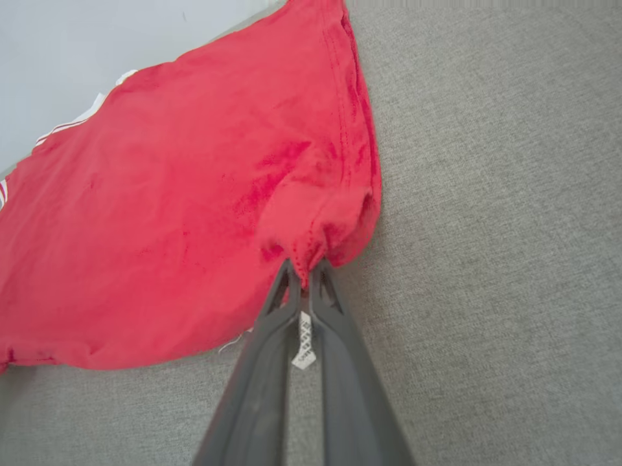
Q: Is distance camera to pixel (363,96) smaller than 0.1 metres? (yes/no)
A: no
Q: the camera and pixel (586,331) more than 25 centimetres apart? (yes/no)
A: no
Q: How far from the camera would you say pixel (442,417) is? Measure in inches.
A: Close to 4.8 inches.
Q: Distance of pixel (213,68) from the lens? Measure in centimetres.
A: The depth is 30.5 centimetres.
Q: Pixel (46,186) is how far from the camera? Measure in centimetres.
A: The camera is 32.8 centimetres from pixel (46,186).
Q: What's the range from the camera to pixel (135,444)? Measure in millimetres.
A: Depth: 168 millimetres.
